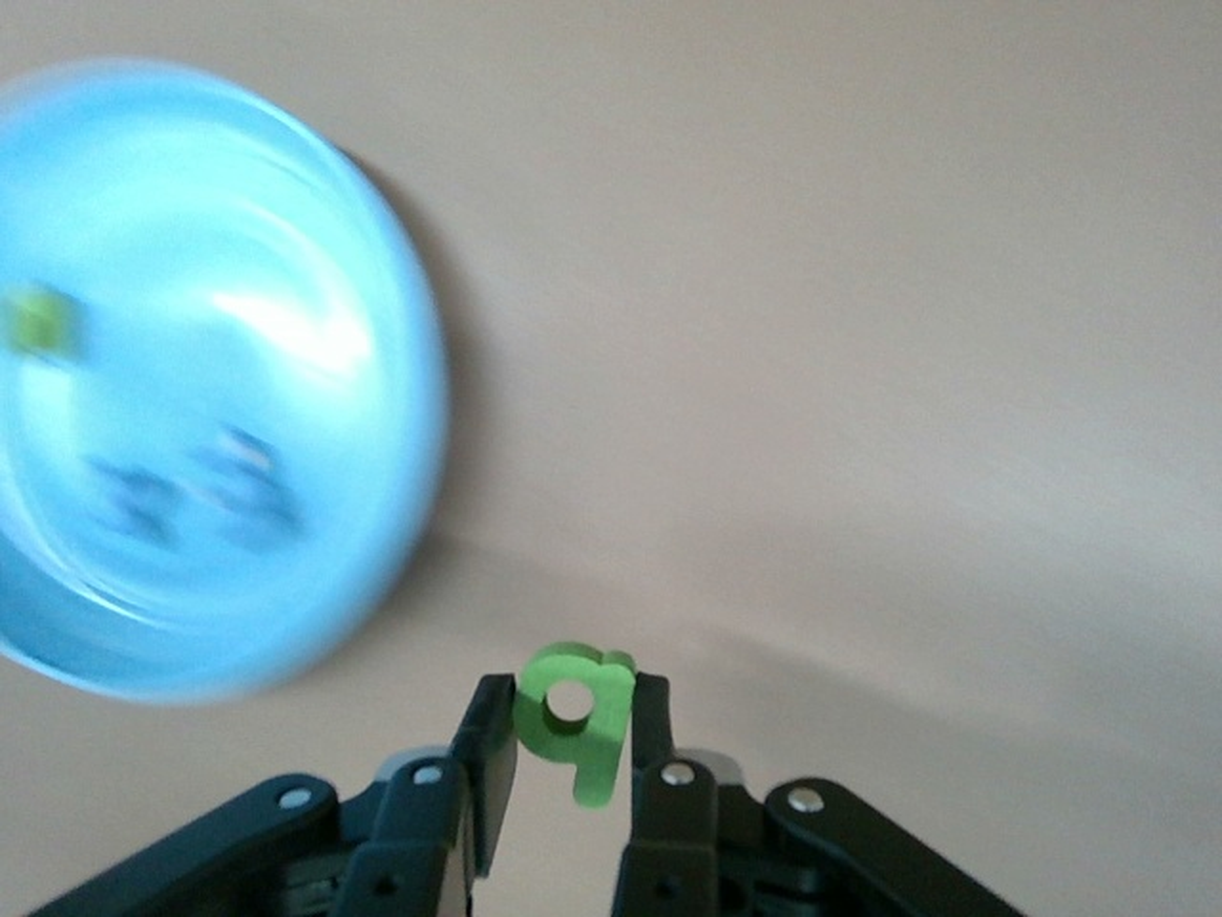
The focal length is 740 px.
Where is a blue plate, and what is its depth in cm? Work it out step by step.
Location: (222, 363)
Edge pixels: (222, 81), (222, 696)
Span in pixels = 696 - 81 = 615 px
True span ≈ 19.8 cm
Depth = focal length * true span / span in pixels = 740 * 19.8 / 615 = 23.8 cm
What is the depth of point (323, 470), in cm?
24.7
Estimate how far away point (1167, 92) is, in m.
0.218
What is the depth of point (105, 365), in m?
0.257
